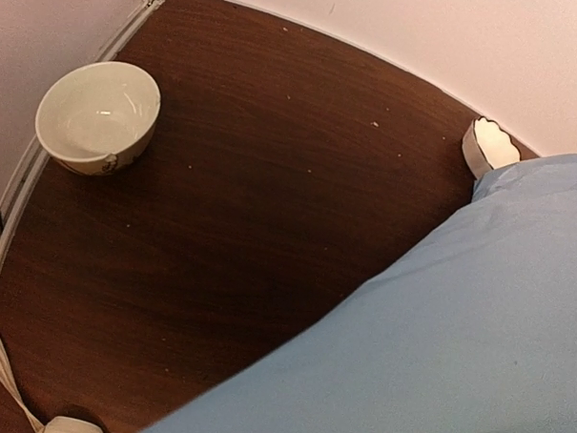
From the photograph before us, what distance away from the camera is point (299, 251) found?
31.5 cm

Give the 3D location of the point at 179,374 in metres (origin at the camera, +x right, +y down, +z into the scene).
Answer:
(-0.092, 0.131, 0.236)

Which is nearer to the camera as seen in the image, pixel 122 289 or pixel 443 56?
pixel 122 289

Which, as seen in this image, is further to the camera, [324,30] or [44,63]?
[324,30]

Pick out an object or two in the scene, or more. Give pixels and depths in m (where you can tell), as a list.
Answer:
- bowl (98, 117): 0.277 m
- paper (444, 330)

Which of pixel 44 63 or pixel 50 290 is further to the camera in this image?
pixel 44 63

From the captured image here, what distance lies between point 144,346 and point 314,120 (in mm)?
315

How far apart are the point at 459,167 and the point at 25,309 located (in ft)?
1.911

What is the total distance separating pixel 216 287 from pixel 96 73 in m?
0.239

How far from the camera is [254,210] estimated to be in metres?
0.317

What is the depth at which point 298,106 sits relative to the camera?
0.393 meters

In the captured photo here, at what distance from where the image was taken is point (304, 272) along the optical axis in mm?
308

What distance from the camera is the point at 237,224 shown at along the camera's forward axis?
306mm

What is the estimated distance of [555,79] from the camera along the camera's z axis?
45.3 centimetres

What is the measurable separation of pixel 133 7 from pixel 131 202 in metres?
0.373

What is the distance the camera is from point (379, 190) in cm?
37.9

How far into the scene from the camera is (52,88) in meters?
0.229

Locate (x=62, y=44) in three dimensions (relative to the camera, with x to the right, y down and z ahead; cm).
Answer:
(-27.1, -20.7, 28.2)
